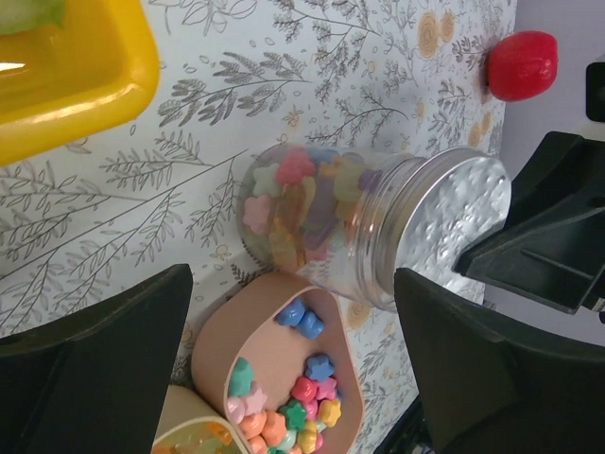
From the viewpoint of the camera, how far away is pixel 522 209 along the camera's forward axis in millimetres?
222

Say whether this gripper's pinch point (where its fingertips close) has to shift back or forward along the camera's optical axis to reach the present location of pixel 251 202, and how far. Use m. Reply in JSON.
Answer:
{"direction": "forward", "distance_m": 0.072}

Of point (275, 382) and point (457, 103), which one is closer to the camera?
point (275, 382)

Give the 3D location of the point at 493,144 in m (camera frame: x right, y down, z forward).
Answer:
(0.290, -0.126, 0.537)

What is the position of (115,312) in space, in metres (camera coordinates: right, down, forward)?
(-0.046, 0.021, 0.094)

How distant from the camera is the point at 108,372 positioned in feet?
0.279

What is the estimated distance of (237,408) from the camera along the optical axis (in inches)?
9.28

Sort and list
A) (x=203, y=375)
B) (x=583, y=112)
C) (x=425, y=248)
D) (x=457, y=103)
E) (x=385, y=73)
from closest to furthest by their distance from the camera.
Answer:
(x=425, y=248) → (x=203, y=375) → (x=385, y=73) → (x=457, y=103) → (x=583, y=112)

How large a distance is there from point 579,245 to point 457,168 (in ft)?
0.336

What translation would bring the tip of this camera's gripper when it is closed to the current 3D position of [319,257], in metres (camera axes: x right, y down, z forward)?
(0.015, -0.004, 0.048)

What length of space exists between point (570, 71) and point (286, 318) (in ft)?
1.755

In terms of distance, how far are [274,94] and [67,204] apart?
0.437ft

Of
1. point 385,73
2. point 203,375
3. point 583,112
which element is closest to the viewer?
point 203,375

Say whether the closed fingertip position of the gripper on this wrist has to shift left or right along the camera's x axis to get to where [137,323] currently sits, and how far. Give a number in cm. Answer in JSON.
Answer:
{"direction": "left", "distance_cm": 4.2}

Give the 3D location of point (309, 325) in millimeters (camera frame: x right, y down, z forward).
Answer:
(11, 70, 272)

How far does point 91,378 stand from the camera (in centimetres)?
7.8

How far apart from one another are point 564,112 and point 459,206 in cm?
48.7

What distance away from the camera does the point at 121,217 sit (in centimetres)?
18.0

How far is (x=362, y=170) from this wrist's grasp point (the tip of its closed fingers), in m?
0.073

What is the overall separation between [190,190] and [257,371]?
0.464ft

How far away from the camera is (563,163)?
0.226m

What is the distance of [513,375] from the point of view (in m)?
0.068

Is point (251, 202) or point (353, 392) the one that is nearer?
point (251, 202)

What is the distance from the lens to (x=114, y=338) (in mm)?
88

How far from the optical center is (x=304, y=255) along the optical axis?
20.5 cm

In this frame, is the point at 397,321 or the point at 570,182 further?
the point at 397,321

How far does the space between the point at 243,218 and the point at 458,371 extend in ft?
0.533
